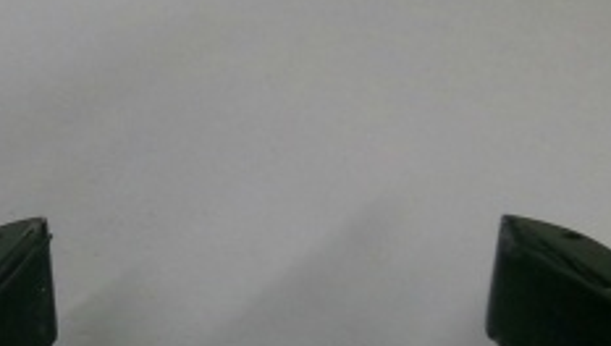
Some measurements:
What is the distance between the camera and the spot at (x=428, y=190) in m? Just the number. 0.145
checking depth order, the spot at (x=153, y=231) or the spot at (x=232, y=22) nearer the camera? spot at (x=153, y=231)
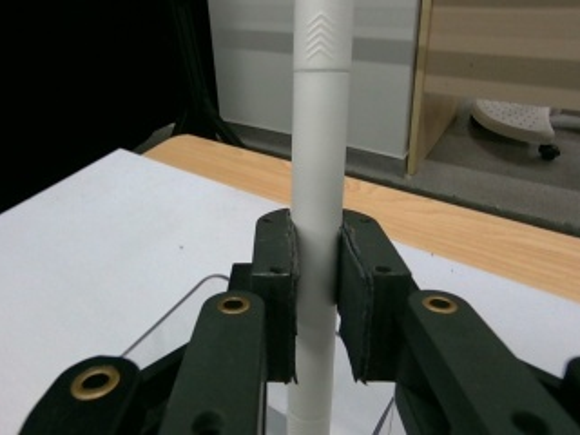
What is the distance between the camera and the spot at (x=566, y=222) in m? Just the number. 1.216
checking depth order, the spot at (x=229, y=62) or the spot at (x=120, y=301) nearer the camera? spot at (x=120, y=301)
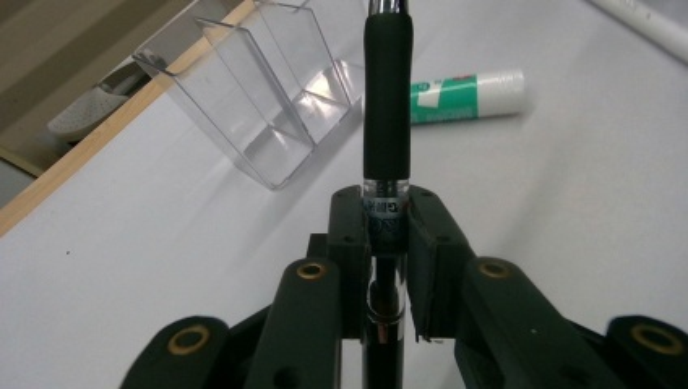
What is the distance between the camera and the spot at (x=140, y=29) in m? Just the number. 1.254
checking depth order, the spot at (x=507, y=31) or the spot at (x=378, y=300) nearer the camera? spot at (x=378, y=300)
